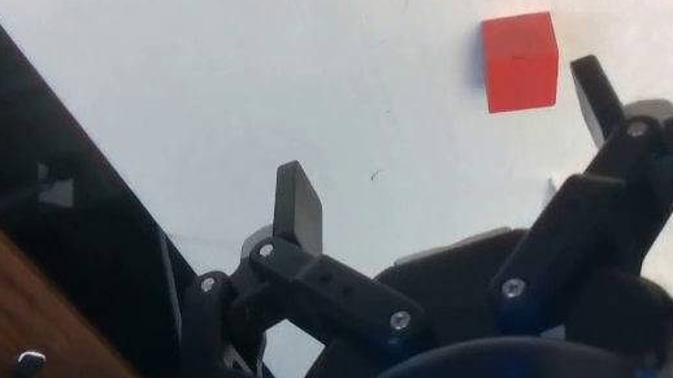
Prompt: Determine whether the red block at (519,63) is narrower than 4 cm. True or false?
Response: false

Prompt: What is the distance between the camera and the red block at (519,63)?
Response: 55.8 cm or so.

